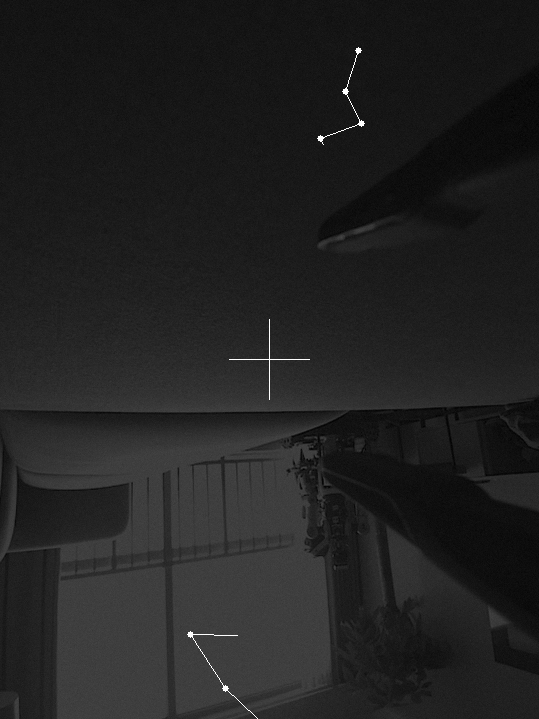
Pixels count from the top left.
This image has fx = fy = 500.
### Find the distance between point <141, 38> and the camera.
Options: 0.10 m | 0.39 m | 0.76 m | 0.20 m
0.10 m

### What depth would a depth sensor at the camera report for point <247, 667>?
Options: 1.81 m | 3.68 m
3.68 m

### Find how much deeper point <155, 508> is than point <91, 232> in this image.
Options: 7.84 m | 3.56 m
3.56 m

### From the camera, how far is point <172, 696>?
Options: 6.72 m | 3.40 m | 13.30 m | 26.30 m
3.40 m

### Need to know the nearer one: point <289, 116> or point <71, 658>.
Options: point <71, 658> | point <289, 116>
point <289, 116>

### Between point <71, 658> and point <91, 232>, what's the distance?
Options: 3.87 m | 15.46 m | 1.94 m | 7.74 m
3.87 m

